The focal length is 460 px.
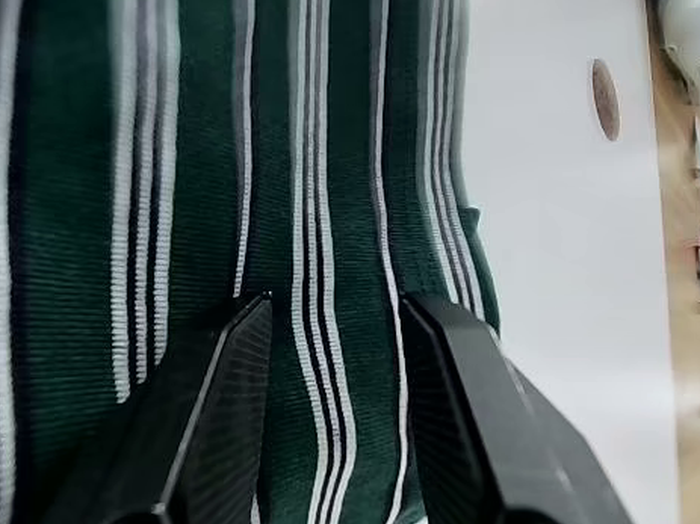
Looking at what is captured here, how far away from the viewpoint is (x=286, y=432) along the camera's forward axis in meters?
0.100

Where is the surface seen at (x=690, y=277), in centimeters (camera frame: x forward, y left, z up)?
(46.2, -33.8, -1.5)

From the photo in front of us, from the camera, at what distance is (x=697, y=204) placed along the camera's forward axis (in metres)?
0.521

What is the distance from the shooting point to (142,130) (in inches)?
3.40

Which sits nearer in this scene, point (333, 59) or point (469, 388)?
point (469, 388)

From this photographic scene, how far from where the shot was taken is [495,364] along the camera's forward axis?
0.222ft

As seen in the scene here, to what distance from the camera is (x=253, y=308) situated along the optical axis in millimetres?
87

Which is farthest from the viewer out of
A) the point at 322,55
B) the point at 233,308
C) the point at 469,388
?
the point at 322,55

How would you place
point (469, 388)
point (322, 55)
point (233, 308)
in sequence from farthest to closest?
point (322, 55) > point (233, 308) > point (469, 388)

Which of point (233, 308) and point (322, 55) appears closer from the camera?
point (233, 308)

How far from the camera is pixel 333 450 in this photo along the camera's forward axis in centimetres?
10.4

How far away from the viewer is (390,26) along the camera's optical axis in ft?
0.443

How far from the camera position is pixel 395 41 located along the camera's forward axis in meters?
0.136

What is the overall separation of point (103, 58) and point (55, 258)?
0.037 m

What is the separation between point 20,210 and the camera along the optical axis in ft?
0.247

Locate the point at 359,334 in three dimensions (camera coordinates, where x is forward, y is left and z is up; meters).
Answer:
(0.113, -0.002, -0.018)

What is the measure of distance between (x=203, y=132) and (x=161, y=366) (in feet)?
0.162

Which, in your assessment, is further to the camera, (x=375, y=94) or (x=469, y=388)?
(x=375, y=94)

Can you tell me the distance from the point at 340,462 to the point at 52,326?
67mm

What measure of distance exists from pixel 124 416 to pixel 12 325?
24mm

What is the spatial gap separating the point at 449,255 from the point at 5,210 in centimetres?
11.1

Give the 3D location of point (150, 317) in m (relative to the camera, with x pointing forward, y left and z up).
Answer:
(0.085, 0.037, -0.010)

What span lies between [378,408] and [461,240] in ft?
0.208
